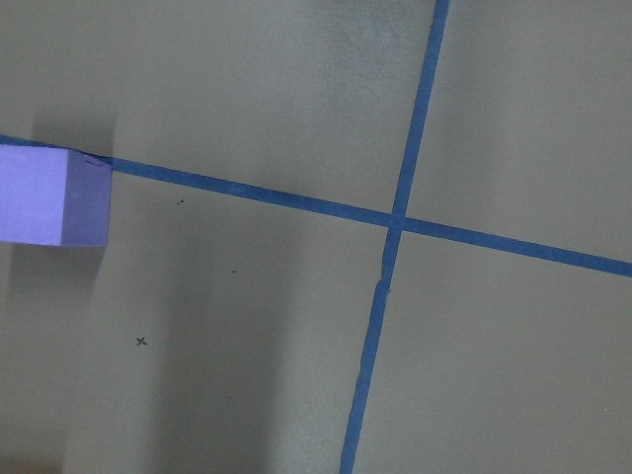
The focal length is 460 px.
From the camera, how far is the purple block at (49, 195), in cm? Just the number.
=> 27.8
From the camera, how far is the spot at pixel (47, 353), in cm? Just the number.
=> 33.6
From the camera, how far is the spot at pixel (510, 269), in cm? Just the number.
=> 33.5
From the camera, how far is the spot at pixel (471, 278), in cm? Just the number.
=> 33.5
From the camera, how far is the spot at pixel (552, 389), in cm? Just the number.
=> 33.3
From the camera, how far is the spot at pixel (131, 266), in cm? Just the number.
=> 33.7
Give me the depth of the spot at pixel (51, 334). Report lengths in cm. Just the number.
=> 33.6
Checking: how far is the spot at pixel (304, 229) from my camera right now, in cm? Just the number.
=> 33.6
